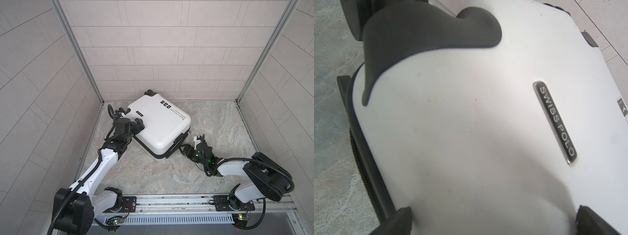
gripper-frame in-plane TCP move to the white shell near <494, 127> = 0.2 cm to the right / 3.9 cm up
